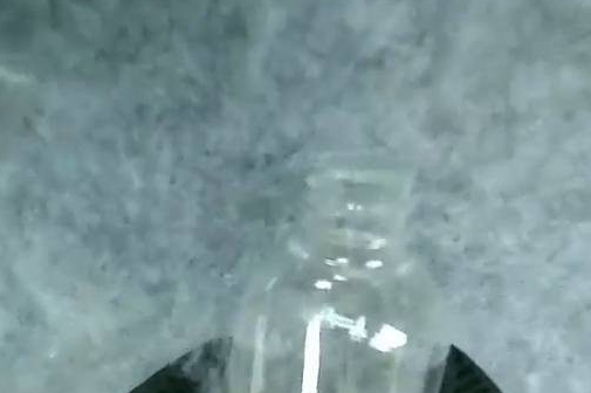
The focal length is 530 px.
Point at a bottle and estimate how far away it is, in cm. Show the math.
Pixel: (337, 354)
Edges: (235, 340), (444, 353)
Apparent size = sqrt((444 - 235)^2 + (353 - 340)^2) = 209 px
Actual size: about 4.8 cm
Distance from the camera = focal length * actual size / apparent size = 530 * 4.8 / 209 = 12.2 cm
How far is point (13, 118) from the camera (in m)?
0.109
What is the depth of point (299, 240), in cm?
11.8
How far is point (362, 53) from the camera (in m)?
0.103
